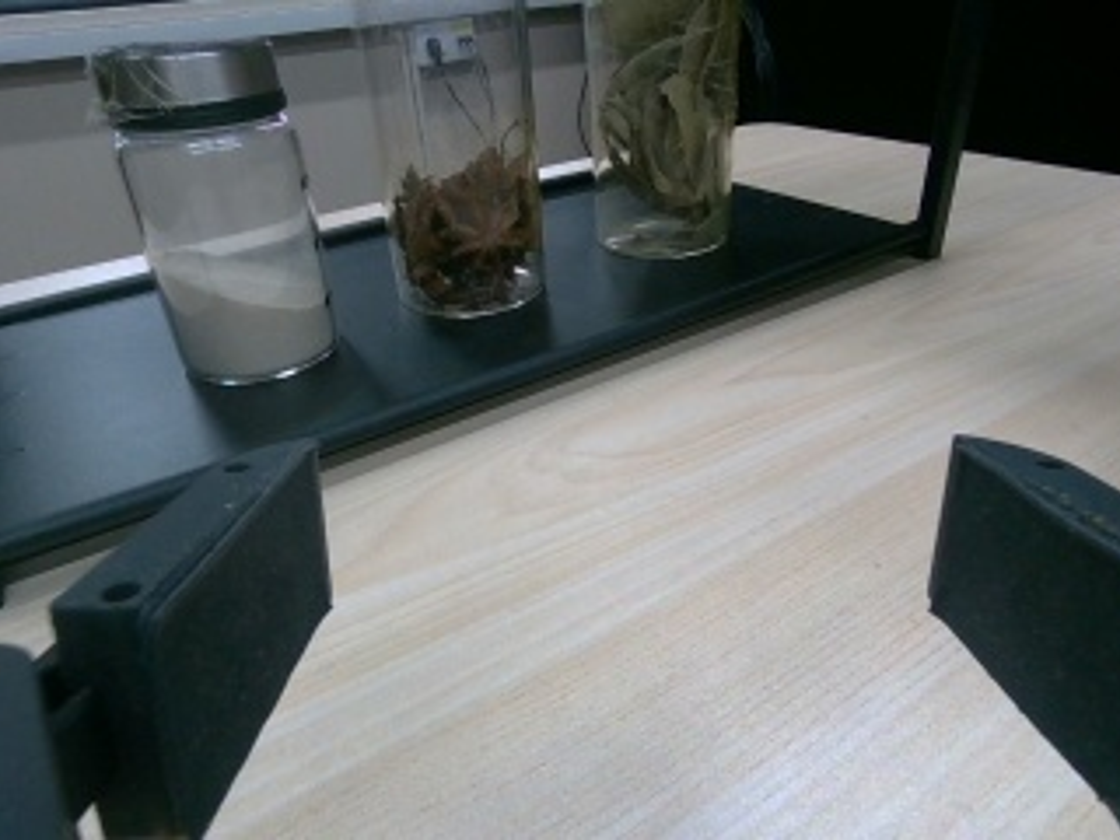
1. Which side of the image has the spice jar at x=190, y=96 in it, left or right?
left
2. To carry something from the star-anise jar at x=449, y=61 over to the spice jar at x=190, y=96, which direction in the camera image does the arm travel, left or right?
left
